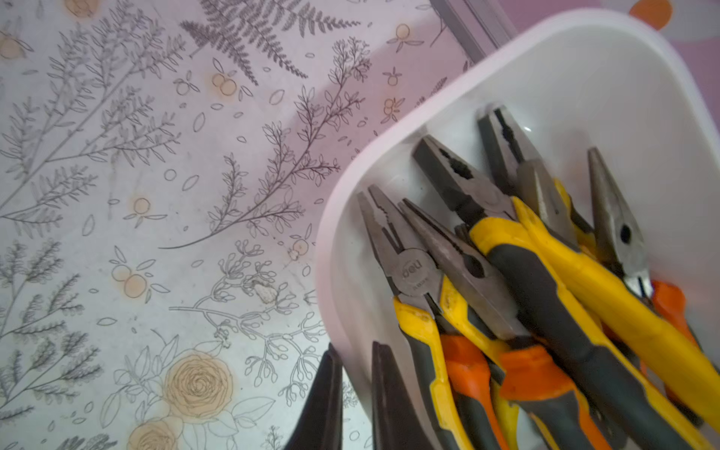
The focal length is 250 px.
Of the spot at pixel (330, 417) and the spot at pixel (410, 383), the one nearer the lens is the spot at pixel (330, 417).
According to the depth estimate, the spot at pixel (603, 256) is 4.4 inches from the camera.
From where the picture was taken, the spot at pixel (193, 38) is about 5.4 inches away.
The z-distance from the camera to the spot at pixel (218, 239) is 5.7 inches.
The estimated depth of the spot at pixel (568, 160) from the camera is 5.5 inches.
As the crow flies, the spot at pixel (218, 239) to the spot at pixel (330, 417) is 4.4 inches.
